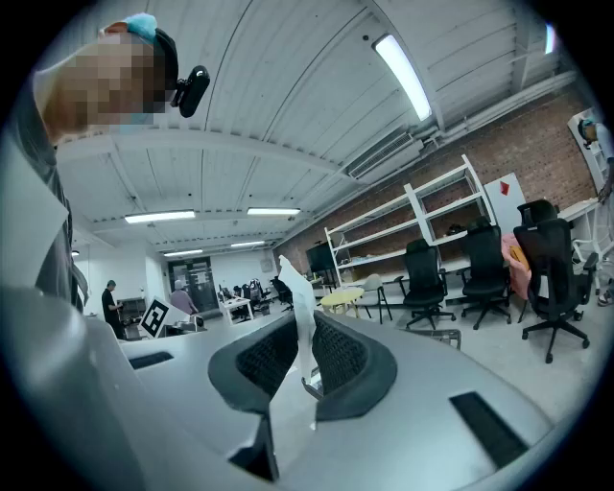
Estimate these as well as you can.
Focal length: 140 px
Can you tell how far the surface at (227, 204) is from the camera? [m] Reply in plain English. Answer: Roughly 2.80m.
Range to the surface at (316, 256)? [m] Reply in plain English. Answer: 4.09m.
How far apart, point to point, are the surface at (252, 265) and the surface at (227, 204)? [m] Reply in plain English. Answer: They're about 3.57m apart.
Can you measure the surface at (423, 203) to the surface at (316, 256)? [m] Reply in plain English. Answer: 2.89m or so.
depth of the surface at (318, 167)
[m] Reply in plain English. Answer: Looks like 2.16m.
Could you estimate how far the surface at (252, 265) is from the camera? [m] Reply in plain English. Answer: Somewhere near 5.84m.
